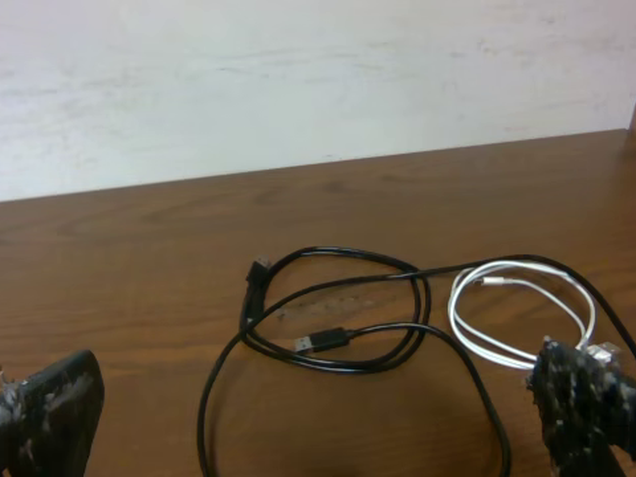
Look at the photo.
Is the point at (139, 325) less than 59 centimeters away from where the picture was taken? Yep.
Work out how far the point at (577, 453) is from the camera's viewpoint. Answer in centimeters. Looks like 8.4 centimeters.
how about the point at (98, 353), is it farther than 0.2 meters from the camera Yep.
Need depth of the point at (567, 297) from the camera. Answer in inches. 13.8 inches or so.
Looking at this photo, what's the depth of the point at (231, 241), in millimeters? Roughly 458 millimeters from the viewpoint.
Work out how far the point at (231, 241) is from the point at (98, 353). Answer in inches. Best guess: 6.8 inches.
